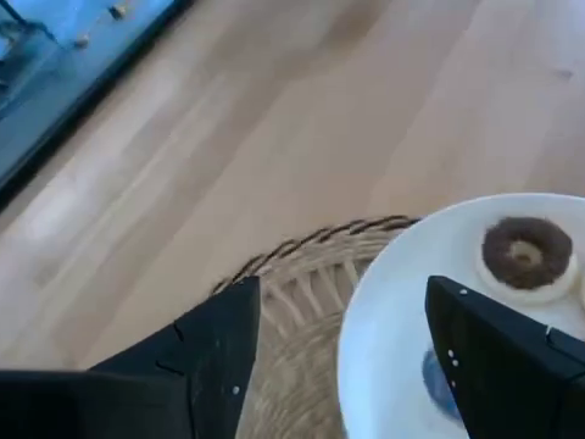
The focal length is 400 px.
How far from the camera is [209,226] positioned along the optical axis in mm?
330

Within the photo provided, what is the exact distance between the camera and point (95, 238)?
36.2cm

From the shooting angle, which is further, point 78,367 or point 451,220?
point 78,367

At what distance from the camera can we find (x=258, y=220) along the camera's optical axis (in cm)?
31.9

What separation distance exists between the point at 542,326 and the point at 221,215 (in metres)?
0.282

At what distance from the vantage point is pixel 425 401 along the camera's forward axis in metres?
0.204

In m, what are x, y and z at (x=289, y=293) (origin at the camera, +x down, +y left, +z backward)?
(0.051, 0.002, -0.273)

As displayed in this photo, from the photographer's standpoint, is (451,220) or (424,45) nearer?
(451,220)

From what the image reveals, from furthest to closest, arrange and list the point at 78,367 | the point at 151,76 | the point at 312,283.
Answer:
the point at 151,76 → the point at 78,367 → the point at 312,283

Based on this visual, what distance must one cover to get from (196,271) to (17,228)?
0.746 ft

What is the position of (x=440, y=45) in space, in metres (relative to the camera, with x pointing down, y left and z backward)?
(-0.159, -0.135, -0.360)

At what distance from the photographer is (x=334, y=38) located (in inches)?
16.06

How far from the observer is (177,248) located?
1.078 ft

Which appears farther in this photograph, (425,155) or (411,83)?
(411,83)

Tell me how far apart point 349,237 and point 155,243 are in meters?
0.168

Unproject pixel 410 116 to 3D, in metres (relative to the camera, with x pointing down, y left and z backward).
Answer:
(-0.085, -0.098, -0.327)

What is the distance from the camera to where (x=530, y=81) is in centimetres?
31.0

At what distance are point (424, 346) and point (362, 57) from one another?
0.278 meters

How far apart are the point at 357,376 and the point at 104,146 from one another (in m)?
0.362

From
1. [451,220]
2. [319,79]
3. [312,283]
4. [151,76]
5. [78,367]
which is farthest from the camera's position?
[151,76]

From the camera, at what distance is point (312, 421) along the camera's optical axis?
227 mm

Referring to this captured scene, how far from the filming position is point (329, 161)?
0.328 meters

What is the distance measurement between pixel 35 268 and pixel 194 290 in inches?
6.89
